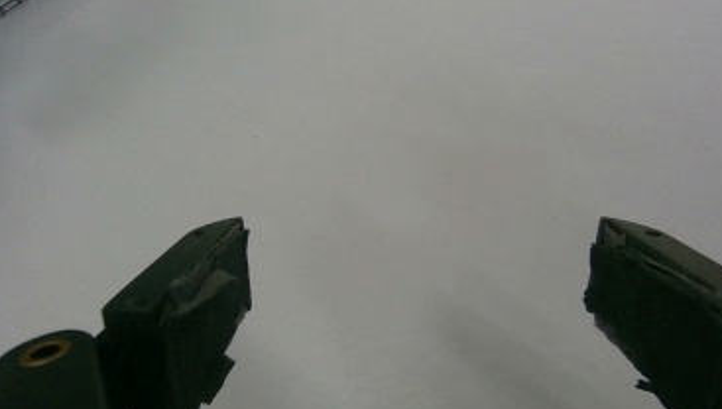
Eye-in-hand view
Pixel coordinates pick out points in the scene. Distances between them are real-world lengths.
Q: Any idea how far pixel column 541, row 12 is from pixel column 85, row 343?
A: My estimate is 9.4 inches.
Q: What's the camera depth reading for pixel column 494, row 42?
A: It's 8.5 inches away.
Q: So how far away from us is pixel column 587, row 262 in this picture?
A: Approximately 5.9 inches.
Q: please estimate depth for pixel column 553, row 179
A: Looks like 6.6 inches.
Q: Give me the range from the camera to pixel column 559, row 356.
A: Estimated at 5.3 inches.
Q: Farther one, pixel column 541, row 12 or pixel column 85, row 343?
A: Pixel column 541, row 12 lies farther out.
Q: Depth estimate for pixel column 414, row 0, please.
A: Close to 9.7 inches.
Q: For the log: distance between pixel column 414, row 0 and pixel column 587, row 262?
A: Around 6.9 inches, point to point.
